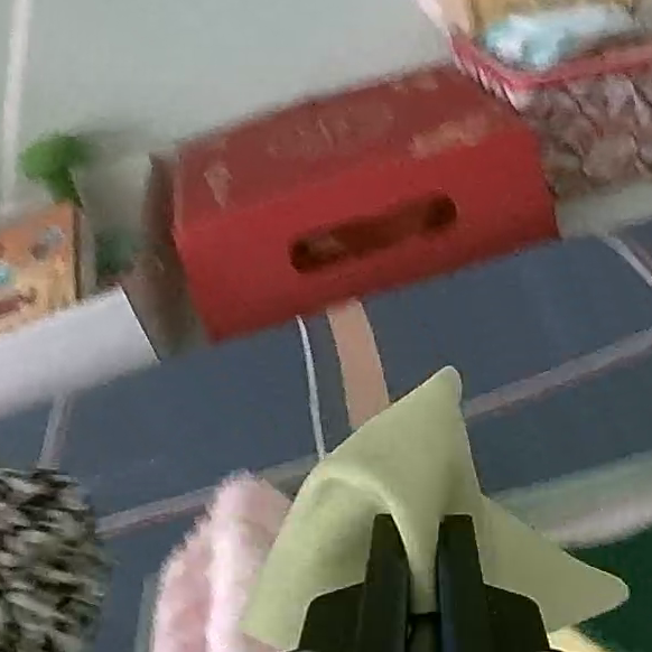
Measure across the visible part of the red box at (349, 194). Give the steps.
Actual size ~ 33.7 cm
Edges: (171, 250), (537, 136)
Apparent size = sqrt((537 - 171)**2 + (250 - 136)**2) = 383 px
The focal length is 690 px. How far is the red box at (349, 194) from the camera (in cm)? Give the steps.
Distance from the camera = focal length * actual size / apparent size = 690 * 33.7 / 383 = 60.7 cm
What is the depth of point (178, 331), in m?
0.609
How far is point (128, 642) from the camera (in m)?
0.311
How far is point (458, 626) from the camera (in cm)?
8.8
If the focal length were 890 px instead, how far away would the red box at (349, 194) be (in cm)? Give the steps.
Distance from the camera = focal length * actual size / apparent size = 890 * 33.7 / 383 = 78.3 cm
